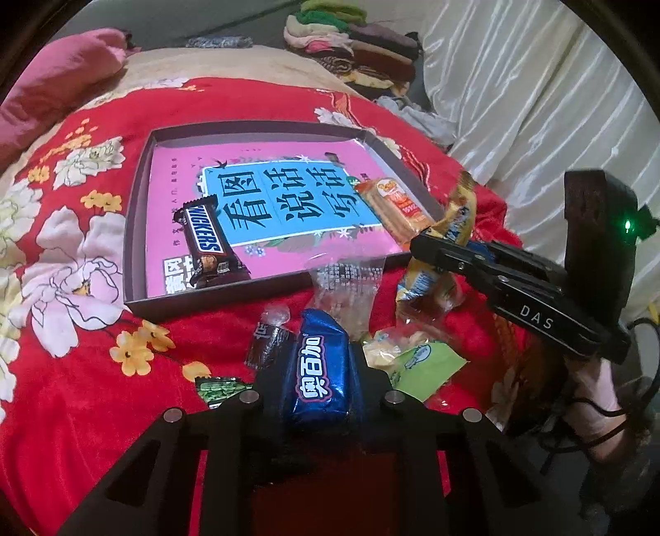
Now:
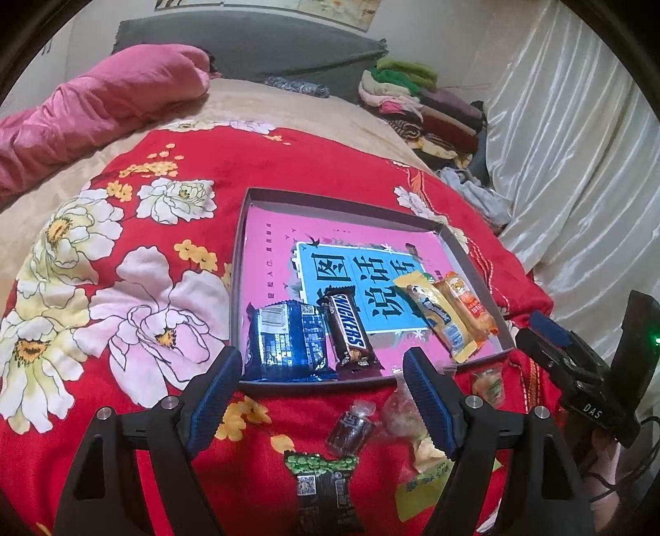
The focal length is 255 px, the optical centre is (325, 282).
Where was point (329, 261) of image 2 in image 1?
[237, 178]
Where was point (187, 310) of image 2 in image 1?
[98, 257]
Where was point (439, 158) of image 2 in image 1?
[375, 88]
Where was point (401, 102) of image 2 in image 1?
[329, 39]
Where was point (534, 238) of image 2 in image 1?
[483, 156]
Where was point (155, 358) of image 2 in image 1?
[66, 306]
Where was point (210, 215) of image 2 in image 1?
[119, 166]
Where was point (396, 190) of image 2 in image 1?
[317, 110]
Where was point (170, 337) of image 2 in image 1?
[86, 288]
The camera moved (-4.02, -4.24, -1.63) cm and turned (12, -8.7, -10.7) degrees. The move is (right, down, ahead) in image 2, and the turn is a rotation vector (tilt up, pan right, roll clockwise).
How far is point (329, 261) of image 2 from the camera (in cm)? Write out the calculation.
In image 1: (237, 178)
Lens distortion: too large to triangulate
Estimated depth ≈ 27.6 cm
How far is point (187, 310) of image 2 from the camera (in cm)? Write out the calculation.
In image 1: (98, 257)
Lens distortion: too large to triangulate
Estimated depth ≈ 19.2 cm
